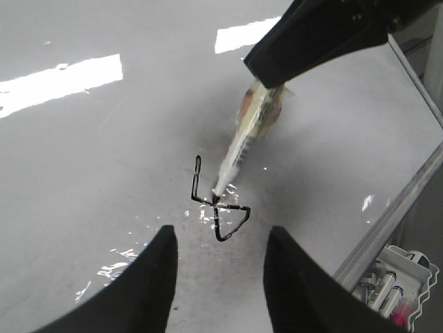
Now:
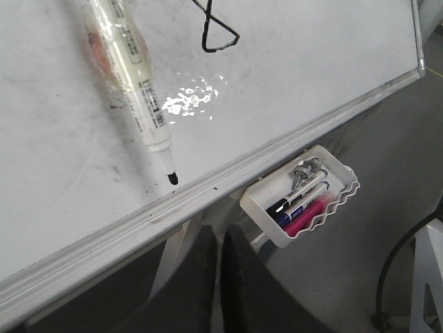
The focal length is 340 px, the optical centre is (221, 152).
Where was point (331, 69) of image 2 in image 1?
[353, 189]
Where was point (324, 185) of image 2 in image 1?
[397, 291]
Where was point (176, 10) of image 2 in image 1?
[185, 218]
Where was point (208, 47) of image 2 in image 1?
[222, 236]
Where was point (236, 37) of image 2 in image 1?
[247, 211]
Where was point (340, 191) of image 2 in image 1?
[418, 293]
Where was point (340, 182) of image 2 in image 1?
[414, 279]
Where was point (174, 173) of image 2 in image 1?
out of view
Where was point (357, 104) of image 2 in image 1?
[395, 210]
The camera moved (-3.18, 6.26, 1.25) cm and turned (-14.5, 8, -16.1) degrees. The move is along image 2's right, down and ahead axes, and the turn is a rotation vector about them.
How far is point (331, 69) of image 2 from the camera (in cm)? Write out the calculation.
Match in image 1: (353, 189)
Lens distortion: small
With the camera's turn undone = (353, 189) rotated by (14.5, -8, 16.1) degrees = (298, 131)
Parallax in y = 131 - 69 = 62 px
Pixels from centre = 131 - 152 = -21 px
Depth = (focal length * move down - pixels from centre * move ahead) / parallax = (340 * 6.26 - (-21) * 1.25) / 62 = (2128.4 - (-26.25)) / 62 = 2154.65 / 62 = 34.8 cm
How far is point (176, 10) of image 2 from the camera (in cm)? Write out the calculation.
Match in image 1: (185, 218)
Lens distortion: small
With the camera's turn undone = (185, 218) rotated by (14.5, -8, 16.1) degrees = (132, 113)
Parallax in y = 113 - 10 = 103 px
Pixels from centre = 113 - 152 = -39 px
Depth = (focal length * move down - pixels from centre * move ahead) / parallax = (340 * 6.26 - (-39) * 1.25) / 103 = (2128.4 - (-48.75)) / 103 = 2177.15 / 103 = 21.1 cm
